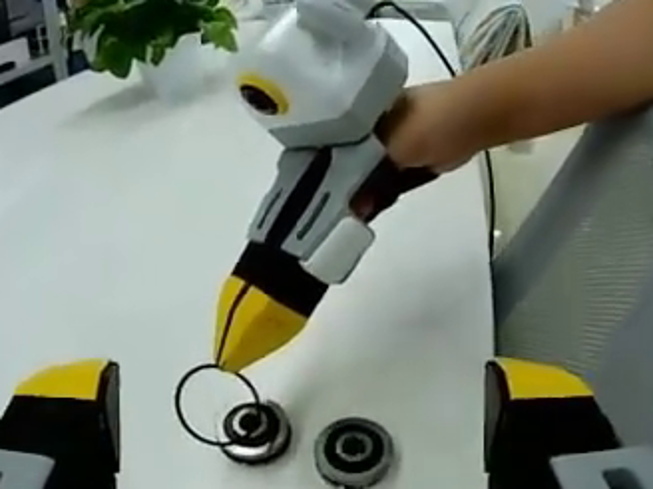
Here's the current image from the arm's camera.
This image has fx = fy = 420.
What's the depth to pixel (146, 257)? Report lengths in mm. -> 373 millimetres.
Pixel (353, 187) is how far from pixel (229, 307)? Report lengths in mm. -> 87 millimetres.
From this vantage point, how far off is pixel (18, 408)? Report lengths in mm. -> 71 millimetres.
